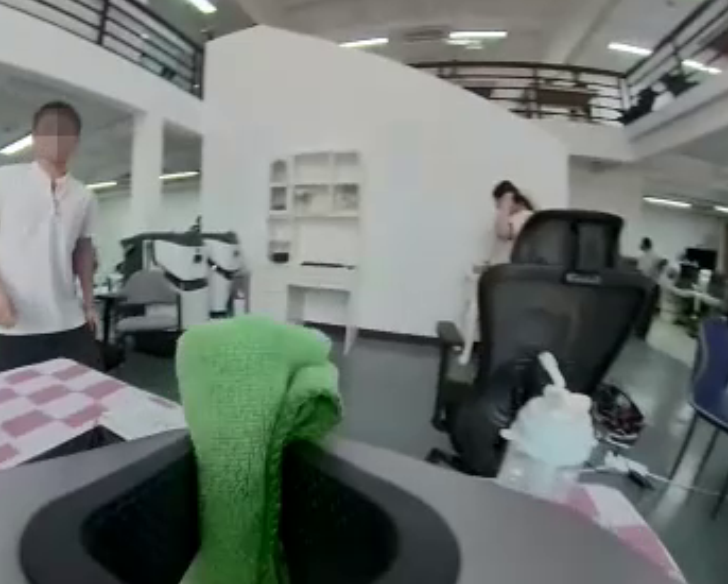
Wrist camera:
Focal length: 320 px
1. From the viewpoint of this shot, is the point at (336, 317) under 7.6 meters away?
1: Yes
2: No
1
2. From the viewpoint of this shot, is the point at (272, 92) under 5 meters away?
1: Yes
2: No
1
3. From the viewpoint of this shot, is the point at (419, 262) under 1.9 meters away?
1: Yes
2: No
2
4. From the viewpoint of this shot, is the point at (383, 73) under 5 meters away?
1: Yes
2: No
1
